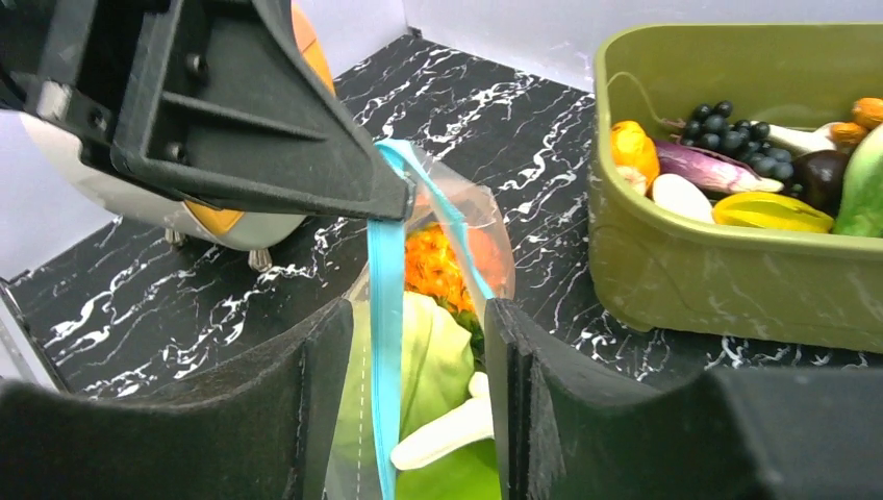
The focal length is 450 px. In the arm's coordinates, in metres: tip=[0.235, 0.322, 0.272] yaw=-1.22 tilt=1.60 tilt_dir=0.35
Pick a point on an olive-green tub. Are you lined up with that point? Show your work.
Olive-green tub: at (694, 276)
Spot straight below the gripper: (465, 498)
Gap right in the image ≈ 0.176 m
Gap up in the image ≈ 0.111 m
Image right, in the arm's axes = (cos(yaw), sin(yaw)) = (cos(-1.22), sin(-1.22)) = (0.344, -0.939)
Image up, in the arm's axes = (-sin(yaw), cos(yaw)) = (0.939, 0.344)
Move = gap right * image right + gap up * image up = 0.176 * (0.344, -0.939) + 0.111 * (0.939, 0.344) = (0.165, -0.127) m
New position = tip + move = (0.235, 0.322) + (0.165, -0.127) = (0.400, 0.195) m
Length of the move = sqrt(0.165^2 + (-0.127)^2) = 0.208 m
Lined up (within 0.02 m)? 0.208 >= 0.02, so no
